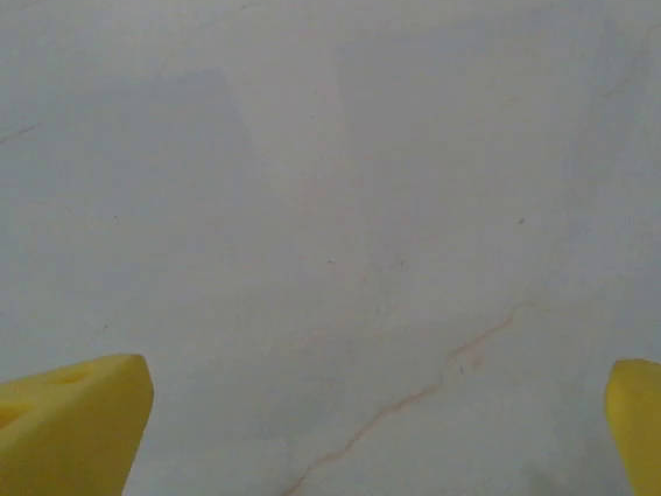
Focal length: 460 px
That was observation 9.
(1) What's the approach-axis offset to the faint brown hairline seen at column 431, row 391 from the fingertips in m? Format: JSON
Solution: {"estimate_m": 0.036}
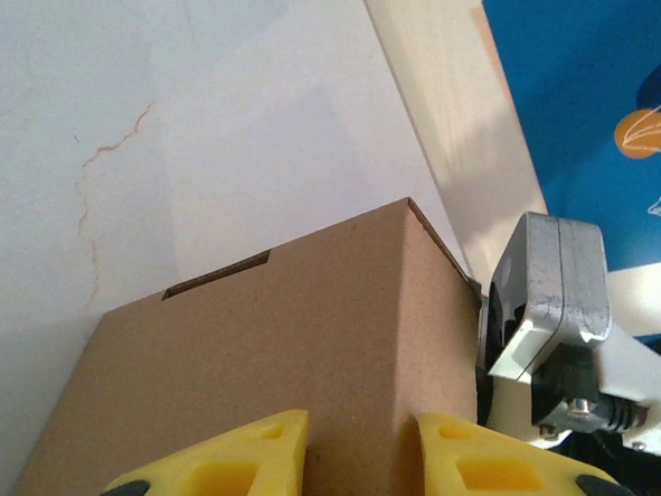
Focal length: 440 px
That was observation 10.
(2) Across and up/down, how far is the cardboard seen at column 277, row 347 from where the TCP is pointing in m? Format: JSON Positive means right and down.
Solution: {"right_m": -0.023, "down_m": -0.001}
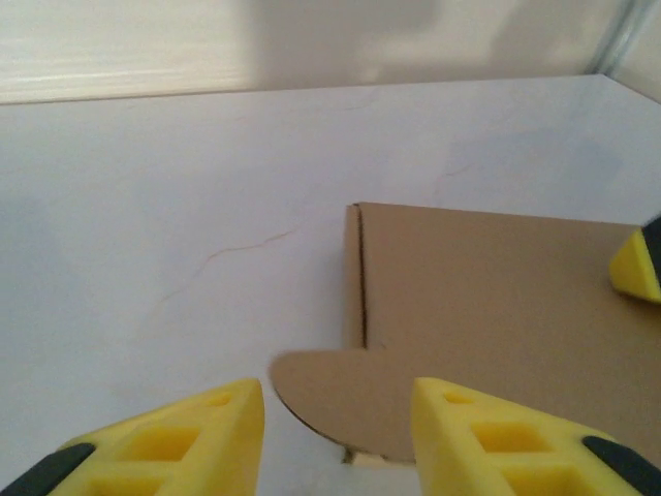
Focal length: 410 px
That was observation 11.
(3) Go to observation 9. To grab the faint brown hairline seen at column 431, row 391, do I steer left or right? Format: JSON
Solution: {"estimate": "right"}
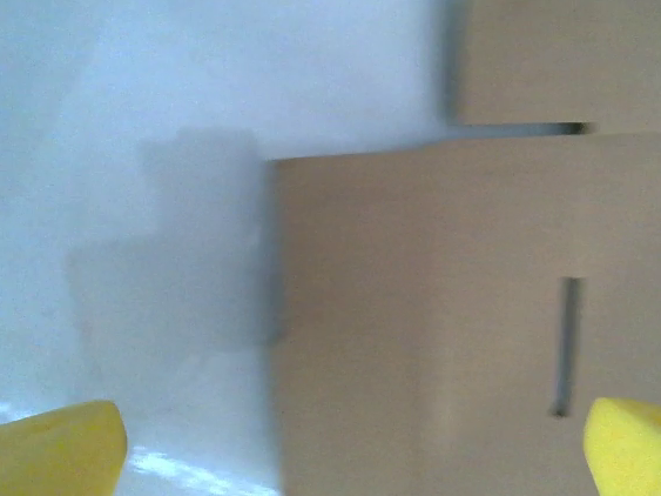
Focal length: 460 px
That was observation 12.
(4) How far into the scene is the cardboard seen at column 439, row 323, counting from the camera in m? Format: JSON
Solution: {"estimate_m": 0.162}
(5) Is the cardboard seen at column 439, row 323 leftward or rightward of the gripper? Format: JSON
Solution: {"estimate": "right"}
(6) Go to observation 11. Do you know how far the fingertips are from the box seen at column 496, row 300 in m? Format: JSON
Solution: {"estimate_m": 0.155}
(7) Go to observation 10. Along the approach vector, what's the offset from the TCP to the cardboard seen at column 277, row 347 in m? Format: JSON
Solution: {"estimate_m": 0.029}
